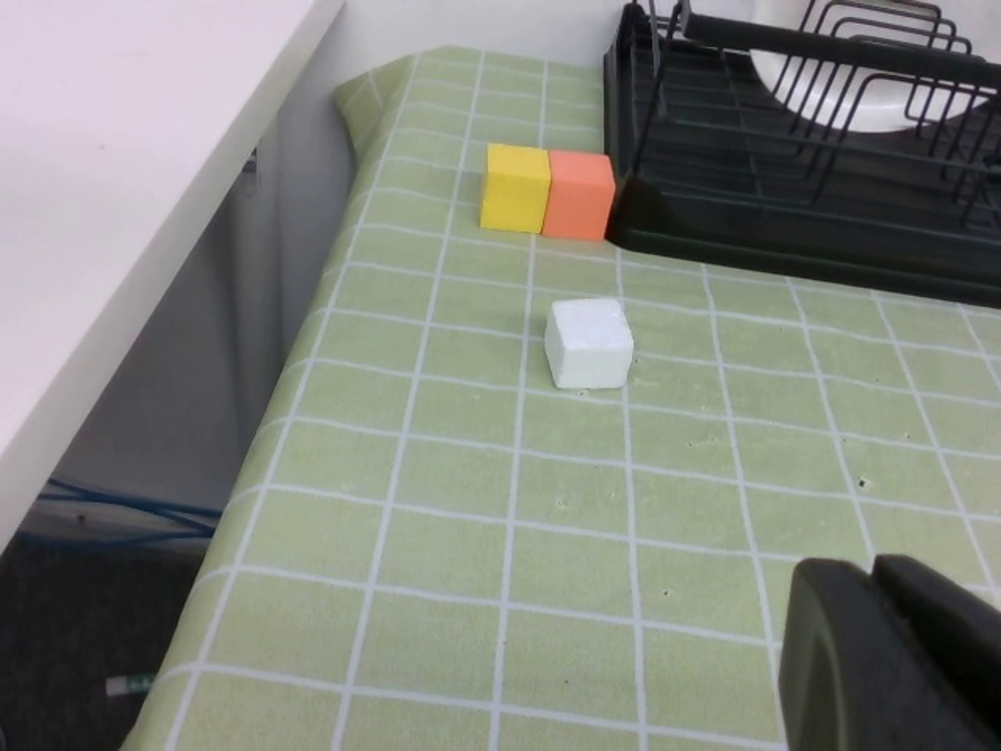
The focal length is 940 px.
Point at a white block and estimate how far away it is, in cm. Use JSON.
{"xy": [588, 337], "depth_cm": 41.9}
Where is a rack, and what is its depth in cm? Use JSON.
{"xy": [735, 176], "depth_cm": 57.5}
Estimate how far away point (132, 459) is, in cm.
106.0
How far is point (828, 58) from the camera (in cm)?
45.8
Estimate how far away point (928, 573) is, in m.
0.106
